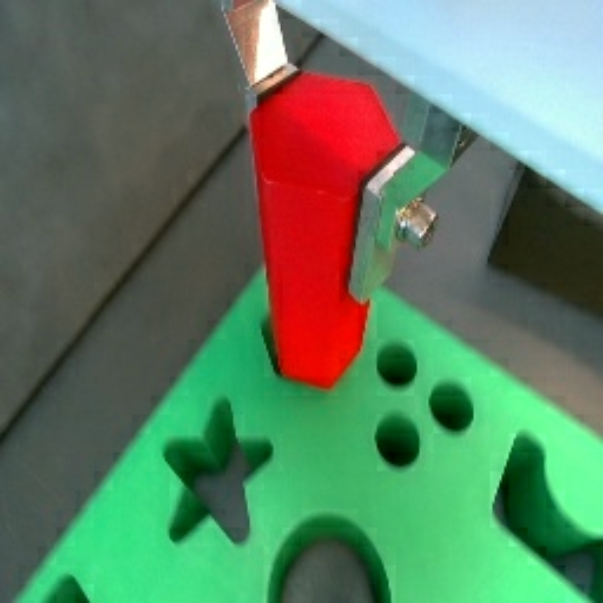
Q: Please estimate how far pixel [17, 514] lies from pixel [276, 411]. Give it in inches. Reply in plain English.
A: The distance is about 6.9 inches.
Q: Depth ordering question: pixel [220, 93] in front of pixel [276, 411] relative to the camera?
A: No.
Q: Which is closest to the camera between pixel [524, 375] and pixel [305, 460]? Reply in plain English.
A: Pixel [305, 460].
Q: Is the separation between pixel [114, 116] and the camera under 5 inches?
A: No.
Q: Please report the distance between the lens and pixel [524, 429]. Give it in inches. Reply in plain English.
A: Close to 7.0 inches.
